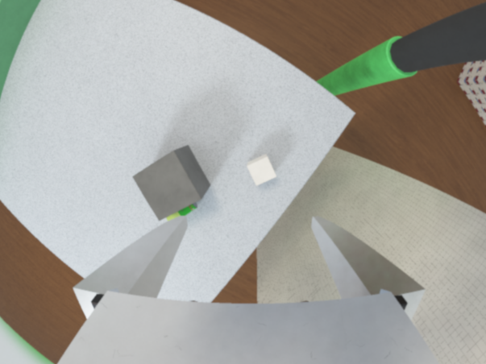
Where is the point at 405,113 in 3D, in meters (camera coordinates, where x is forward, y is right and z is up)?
(1.253, 1.023, 0.449)

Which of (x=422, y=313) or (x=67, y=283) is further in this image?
(x=67, y=283)

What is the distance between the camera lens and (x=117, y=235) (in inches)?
20.78

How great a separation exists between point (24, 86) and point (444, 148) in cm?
218.3

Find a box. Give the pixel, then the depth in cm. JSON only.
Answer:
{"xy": [172, 182], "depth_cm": 39.3}

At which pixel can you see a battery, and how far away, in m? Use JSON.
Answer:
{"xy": [183, 212], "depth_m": 0.480}

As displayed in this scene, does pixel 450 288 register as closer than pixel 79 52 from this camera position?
Yes

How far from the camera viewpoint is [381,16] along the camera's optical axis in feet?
3.630

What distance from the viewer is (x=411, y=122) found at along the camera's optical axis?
126.5cm

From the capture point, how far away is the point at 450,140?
4.152ft

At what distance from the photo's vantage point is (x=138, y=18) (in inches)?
15.85

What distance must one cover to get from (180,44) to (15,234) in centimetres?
264.7

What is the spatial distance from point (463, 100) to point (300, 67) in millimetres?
1278

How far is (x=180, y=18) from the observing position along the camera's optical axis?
1.321 ft

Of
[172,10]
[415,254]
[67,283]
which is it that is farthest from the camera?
[67,283]

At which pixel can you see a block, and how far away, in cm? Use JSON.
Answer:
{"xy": [261, 169], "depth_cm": 43.2}

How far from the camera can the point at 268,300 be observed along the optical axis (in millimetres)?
916

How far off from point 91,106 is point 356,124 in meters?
1.323

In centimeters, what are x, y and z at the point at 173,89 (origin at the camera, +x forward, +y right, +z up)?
(44.0, -13.6, 18.3)

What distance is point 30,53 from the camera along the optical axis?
416 millimetres
